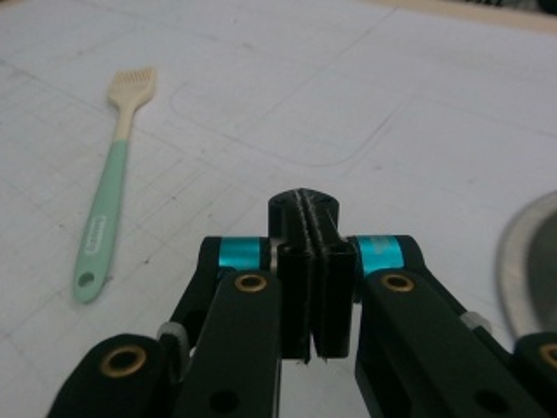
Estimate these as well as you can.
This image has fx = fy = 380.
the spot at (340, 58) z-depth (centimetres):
29.3
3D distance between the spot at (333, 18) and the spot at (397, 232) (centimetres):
25.1
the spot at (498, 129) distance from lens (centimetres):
22.5
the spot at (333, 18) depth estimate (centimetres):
34.7
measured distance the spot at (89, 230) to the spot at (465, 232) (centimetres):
18.0
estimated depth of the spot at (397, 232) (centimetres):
17.8
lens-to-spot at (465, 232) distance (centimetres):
17.6
